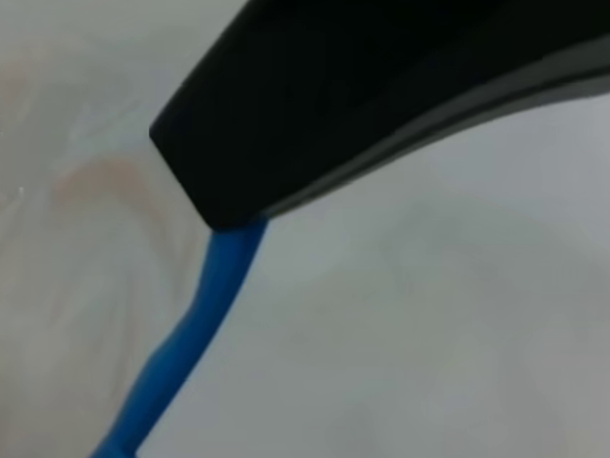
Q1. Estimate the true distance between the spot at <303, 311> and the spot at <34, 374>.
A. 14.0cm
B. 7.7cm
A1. B. 7.7cm

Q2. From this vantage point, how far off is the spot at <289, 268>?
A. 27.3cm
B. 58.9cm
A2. A. 27.3cm

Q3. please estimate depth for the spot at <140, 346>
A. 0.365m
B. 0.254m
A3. B. 0.254m

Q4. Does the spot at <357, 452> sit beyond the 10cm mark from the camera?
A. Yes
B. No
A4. A. Yes

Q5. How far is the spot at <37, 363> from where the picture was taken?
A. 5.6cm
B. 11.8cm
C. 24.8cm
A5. C. 24.8cm

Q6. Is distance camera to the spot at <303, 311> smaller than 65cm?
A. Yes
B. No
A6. A. Yes

